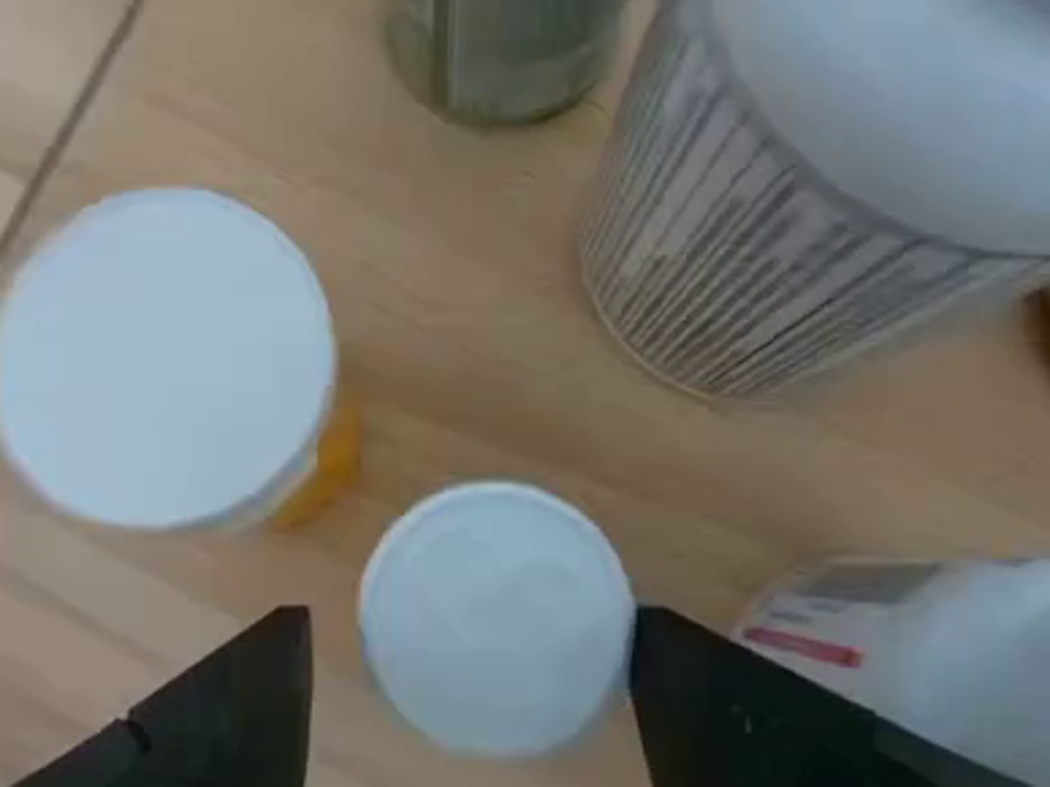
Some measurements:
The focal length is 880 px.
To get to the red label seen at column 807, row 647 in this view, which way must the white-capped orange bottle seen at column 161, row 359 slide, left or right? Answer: right
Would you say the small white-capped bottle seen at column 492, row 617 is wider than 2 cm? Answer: Yep
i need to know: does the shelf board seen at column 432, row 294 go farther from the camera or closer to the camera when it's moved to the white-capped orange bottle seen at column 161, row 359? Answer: closer
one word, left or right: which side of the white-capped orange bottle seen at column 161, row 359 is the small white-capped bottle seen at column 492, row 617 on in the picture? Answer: right
